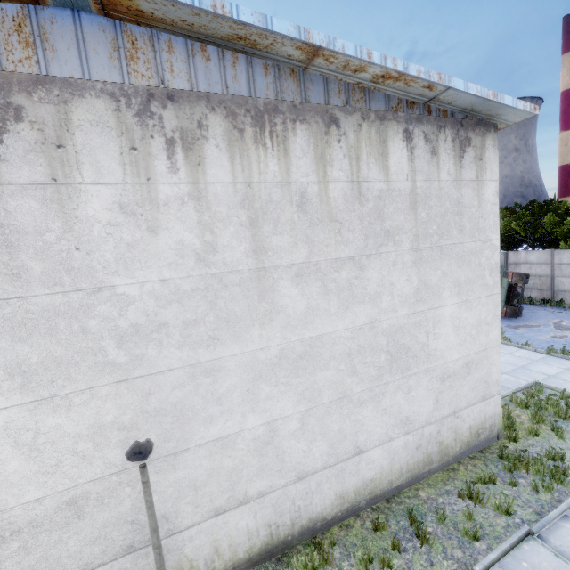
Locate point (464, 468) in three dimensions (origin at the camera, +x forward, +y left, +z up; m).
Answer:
(6.77, -4.27, -4.37)

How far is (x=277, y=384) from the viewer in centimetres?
502

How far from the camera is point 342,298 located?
541 centimetres

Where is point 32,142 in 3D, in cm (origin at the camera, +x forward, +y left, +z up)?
(353, 313, 177)

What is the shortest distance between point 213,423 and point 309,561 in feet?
10.3

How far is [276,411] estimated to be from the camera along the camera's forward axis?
16.6ft

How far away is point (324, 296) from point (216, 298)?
196 cm

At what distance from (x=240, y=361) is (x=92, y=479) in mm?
2594

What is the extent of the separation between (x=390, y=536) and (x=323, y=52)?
8.52m

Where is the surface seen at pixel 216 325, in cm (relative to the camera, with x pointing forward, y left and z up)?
(455, 109, -65)

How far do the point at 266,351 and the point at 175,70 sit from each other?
4.46 meters

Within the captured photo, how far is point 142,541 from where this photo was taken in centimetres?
436

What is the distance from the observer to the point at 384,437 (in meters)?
6.05

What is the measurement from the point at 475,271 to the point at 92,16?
27.1 feet

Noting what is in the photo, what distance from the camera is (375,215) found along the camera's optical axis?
5555 millimetres

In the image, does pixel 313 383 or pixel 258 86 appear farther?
pixel 313 383

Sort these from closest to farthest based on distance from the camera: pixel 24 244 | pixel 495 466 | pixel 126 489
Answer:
pixel 24 244 → pixel 126 489 → pixel 495 466

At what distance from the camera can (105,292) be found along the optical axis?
3.94 meters

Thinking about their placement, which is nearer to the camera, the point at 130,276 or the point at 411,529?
the point at 130,276

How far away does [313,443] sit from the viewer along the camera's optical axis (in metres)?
5.39

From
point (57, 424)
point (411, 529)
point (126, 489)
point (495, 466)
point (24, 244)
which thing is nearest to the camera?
point (24, 244)

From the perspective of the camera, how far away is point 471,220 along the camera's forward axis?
658cm

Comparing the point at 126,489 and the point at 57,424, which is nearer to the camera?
the point at 57,424
